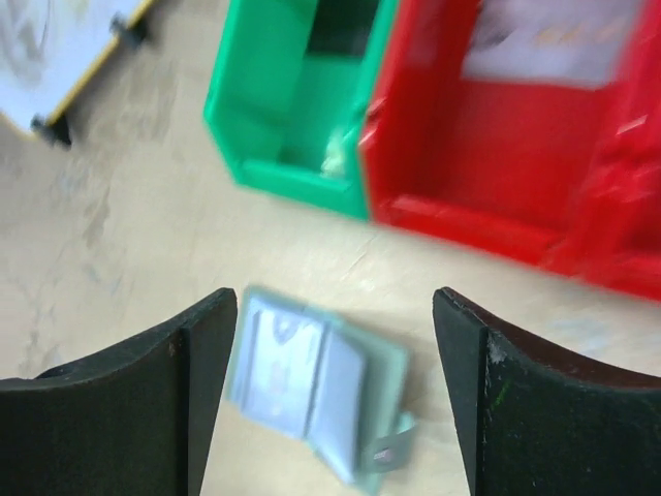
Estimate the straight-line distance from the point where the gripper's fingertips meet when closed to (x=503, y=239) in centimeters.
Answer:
11.7

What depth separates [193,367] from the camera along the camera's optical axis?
10.6 centimetres

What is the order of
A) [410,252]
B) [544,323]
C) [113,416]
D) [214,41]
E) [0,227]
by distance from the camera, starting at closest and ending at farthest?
[113,416]
[544,323]
[410,252]
[214,41]
[0,227]

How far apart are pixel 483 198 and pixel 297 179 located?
4.78 inches

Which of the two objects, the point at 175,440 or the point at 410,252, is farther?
the point at 410,252

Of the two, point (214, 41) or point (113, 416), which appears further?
point (214, 41)

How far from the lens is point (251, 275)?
1.134 feet

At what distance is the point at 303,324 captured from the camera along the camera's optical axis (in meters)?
0.305

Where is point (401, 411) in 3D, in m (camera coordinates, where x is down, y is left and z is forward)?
(0.109, -0.044, 0.279)

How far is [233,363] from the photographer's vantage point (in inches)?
13.83

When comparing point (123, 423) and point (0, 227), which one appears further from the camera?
point (0, 227)

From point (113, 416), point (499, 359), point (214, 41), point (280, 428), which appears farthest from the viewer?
point (214, 41)

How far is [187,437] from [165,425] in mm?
15

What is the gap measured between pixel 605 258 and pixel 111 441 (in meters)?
0.212

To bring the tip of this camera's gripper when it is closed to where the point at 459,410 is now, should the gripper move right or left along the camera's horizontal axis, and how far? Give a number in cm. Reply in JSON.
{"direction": "right", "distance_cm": 3.8}

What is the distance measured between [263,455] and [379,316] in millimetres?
160

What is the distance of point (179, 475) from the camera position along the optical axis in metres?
0.096

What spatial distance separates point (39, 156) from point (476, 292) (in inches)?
21.36

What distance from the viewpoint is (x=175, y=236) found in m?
0.389

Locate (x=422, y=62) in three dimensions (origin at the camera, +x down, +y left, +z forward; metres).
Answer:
(-0.112, -0.050, 0.237)

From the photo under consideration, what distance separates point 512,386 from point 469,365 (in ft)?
0.090

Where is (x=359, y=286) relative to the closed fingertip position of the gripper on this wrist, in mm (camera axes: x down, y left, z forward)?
(9, -18, 150)

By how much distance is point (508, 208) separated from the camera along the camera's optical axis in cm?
25.3

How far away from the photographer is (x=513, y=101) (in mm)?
252

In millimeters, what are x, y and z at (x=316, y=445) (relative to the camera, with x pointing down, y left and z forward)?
(141, 15, 295)

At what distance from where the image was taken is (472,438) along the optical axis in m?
0.109

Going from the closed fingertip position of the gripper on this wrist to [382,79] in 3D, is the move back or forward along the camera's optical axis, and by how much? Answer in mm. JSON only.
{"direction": "forward", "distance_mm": 61}
